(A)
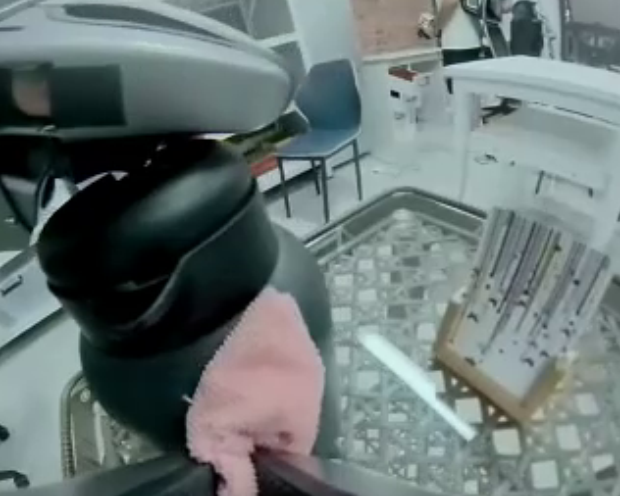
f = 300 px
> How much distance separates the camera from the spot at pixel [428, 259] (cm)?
~38.2 centimeters
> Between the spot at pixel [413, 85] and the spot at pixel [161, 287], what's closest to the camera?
the spot at pixel [161, 287]
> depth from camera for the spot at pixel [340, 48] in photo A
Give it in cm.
~199.6 centimeters
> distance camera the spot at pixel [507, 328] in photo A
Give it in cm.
~20.6 centimeters
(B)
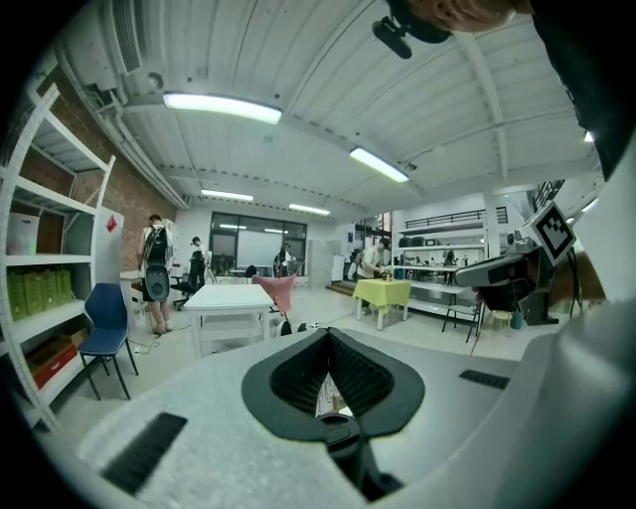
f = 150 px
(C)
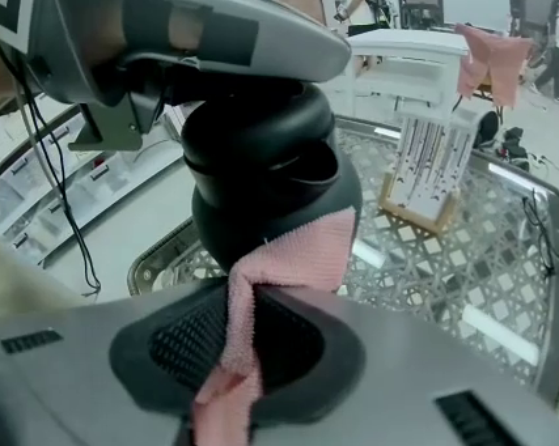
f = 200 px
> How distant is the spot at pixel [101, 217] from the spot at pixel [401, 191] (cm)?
~219.3 centimeters
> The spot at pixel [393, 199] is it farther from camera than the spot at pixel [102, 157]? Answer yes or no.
no
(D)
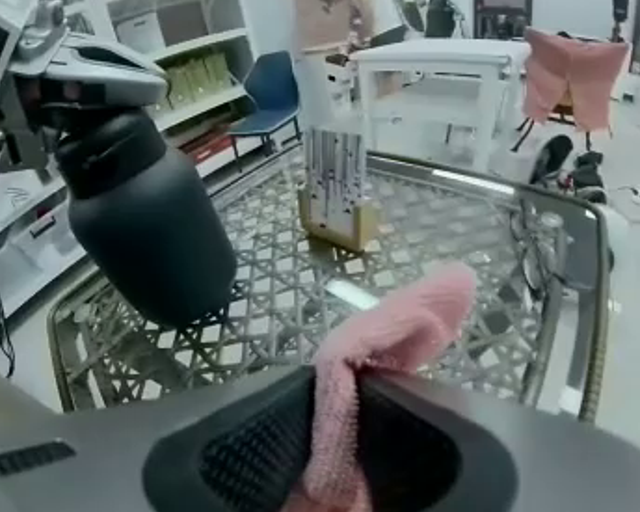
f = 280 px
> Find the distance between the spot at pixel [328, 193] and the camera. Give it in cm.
~34.1 centimeters
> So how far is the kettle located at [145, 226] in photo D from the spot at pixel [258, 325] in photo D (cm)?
~15.3 centimeters
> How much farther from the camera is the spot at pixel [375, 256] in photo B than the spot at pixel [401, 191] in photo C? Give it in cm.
259.9 centimeters
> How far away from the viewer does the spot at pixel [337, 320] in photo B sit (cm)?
~258.9 centimeters
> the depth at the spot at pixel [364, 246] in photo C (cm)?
~28.4 centimeters
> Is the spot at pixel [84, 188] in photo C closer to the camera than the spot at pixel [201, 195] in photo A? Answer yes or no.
no
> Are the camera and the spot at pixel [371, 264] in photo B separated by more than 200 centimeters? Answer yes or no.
yes
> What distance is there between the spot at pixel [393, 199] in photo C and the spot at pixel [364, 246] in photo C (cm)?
~8.4 centimeters
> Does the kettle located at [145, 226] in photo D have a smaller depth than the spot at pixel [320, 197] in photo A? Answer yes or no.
yes
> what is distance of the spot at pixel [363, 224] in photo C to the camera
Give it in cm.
~30.5 centimeters
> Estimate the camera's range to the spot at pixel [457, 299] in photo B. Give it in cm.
~194.9 centimeters
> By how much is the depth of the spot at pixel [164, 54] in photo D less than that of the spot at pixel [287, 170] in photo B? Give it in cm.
139.6 centimeters
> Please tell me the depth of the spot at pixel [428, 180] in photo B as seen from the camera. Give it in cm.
~267.5 centimeters
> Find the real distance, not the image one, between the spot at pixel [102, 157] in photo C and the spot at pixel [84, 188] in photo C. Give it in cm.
~30.5 centimeters
